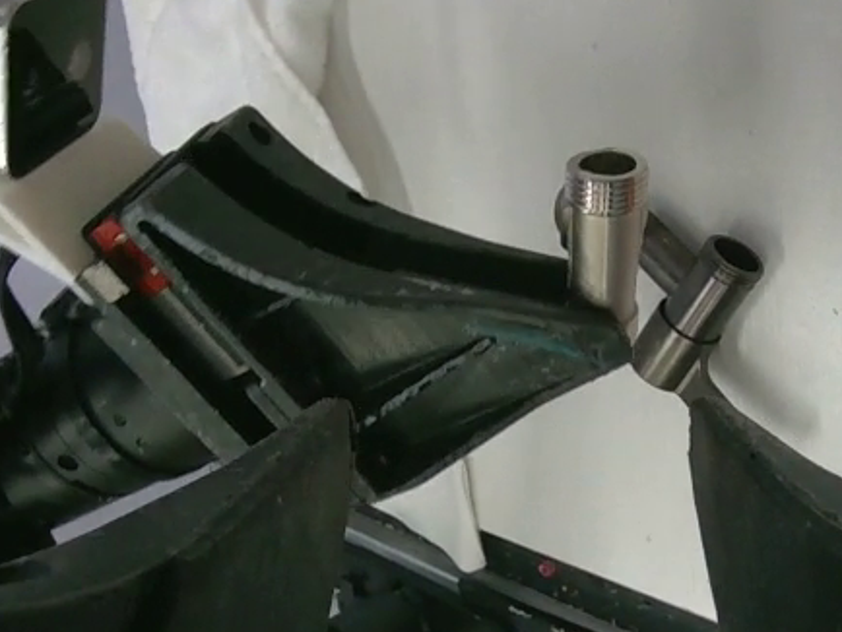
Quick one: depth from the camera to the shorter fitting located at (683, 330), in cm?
Around 33.7 cm.

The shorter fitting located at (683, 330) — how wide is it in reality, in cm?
Around 2.5 cm.

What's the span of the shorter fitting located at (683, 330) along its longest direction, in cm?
Around 6.8 cm.

